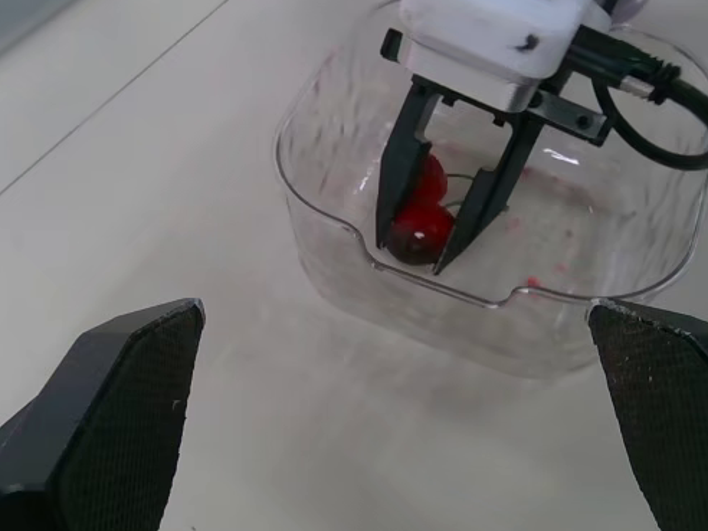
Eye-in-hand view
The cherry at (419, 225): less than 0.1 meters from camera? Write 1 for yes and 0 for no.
0

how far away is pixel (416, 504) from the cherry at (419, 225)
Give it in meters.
0.112

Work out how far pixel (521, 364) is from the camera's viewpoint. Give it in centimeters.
23.4

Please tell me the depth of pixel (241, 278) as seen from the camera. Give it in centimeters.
26.4

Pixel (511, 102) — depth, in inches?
6.2

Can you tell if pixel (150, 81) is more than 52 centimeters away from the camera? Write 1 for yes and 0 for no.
0

